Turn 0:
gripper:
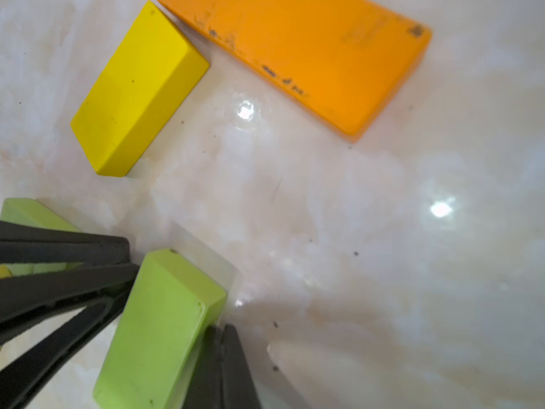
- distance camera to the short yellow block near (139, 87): 0.095 m.
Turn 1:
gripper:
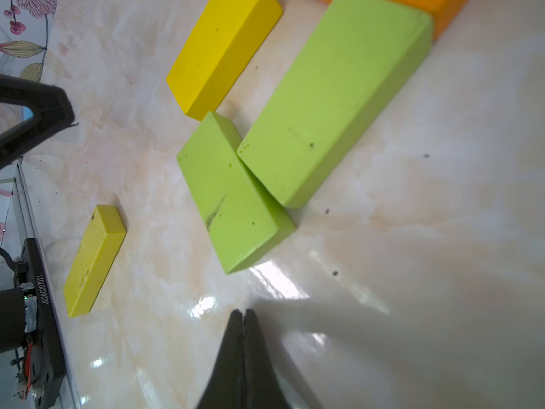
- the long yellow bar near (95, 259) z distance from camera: 0.153 m.
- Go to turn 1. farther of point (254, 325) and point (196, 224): Point (196, 224).
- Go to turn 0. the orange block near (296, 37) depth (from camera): 0.079 m.
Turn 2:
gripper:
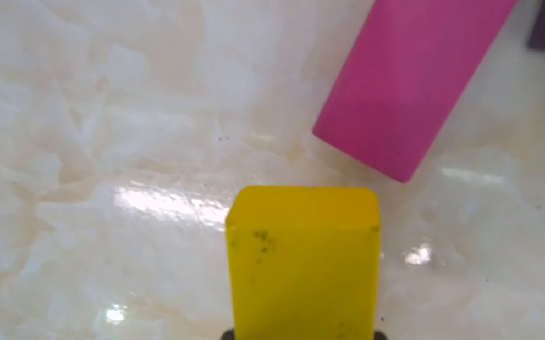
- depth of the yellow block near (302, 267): 0.069 m.
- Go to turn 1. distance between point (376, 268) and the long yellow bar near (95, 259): 0.179 m.
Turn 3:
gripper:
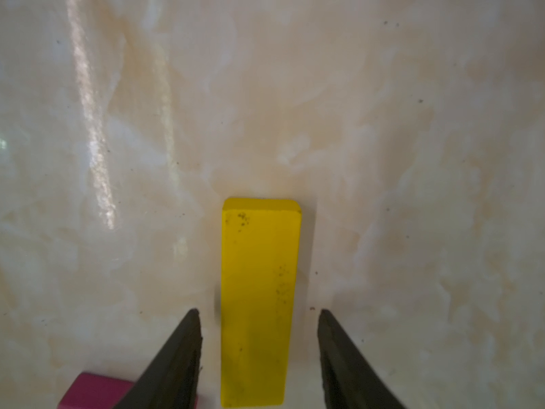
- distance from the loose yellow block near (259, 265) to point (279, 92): 0.064 m.
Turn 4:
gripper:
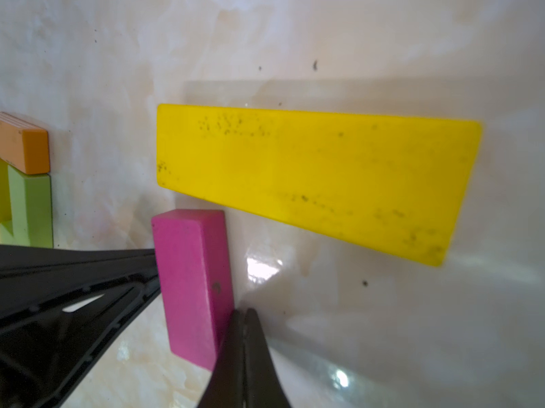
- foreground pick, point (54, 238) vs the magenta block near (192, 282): The magenta block near (192, 282).
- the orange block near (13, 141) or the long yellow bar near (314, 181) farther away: The orange block.
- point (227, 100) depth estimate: 0.087 m.
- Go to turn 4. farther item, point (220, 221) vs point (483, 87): Point (220, 221).
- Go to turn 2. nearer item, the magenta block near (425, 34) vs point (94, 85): The magenta block near (425, 34).
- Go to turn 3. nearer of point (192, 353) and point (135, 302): Point (192, 353).
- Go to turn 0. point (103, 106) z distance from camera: 0.101 m.
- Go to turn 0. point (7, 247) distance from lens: 0.069 m.
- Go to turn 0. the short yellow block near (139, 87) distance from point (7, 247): 0.065 m.
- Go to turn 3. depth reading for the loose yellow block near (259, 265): 0.091 m.
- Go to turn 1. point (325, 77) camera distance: 0.073 m.
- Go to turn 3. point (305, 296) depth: 0.117 m.
